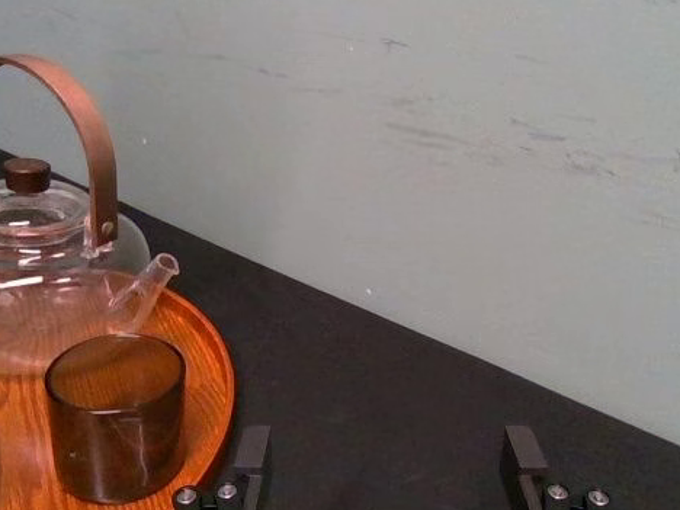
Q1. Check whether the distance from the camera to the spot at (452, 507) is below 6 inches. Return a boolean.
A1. false

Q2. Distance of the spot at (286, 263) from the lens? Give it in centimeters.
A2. Roughly 55.8 centimeters.

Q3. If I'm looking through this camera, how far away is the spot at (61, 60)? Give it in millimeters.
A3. Looks like 658 millimeters.

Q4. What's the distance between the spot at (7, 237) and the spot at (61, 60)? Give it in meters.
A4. They're about 0.390 meters apart.

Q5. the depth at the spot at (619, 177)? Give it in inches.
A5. Depth: 14.8 inches.

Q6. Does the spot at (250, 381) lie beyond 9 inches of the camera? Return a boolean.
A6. true

